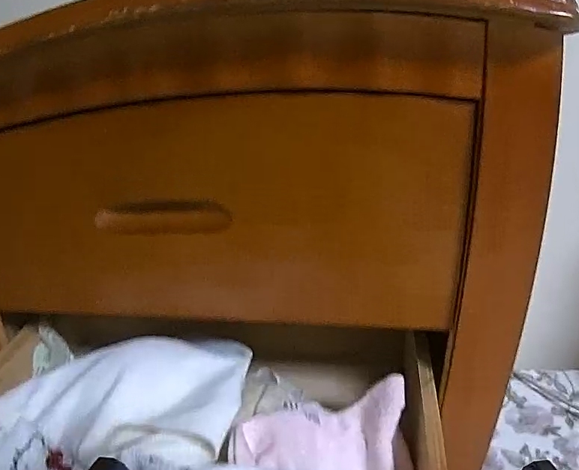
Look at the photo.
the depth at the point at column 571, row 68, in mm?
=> 526 mm.
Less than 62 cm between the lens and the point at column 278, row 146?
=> Yes.
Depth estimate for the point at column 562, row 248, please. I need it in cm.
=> 60.4 cm.
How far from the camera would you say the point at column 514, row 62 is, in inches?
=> 8.6 in.
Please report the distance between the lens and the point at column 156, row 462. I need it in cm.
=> 19.6 cm.
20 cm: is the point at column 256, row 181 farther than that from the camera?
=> Yes.
